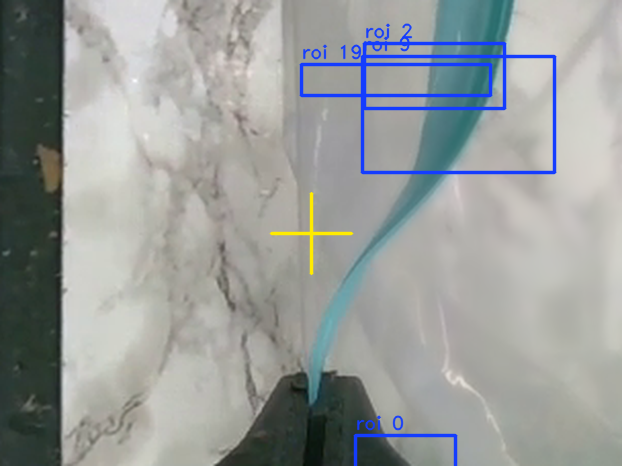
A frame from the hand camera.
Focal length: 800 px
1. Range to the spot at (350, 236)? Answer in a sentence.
That's 14.7 in.
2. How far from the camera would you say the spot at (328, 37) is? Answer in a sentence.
The depth is 15.1 in.
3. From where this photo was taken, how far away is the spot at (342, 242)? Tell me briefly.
14.6 in, roughly.
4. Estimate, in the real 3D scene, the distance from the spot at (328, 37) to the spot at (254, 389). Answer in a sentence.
That's roughly 6.6 in.
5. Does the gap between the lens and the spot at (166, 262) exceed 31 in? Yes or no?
no
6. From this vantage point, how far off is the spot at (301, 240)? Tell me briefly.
14.4 in from the camera.
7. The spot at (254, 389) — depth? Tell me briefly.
Close to 13.9 in.
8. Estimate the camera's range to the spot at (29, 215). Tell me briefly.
Maybe 13.5 in.
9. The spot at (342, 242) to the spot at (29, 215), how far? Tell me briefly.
5.3 in
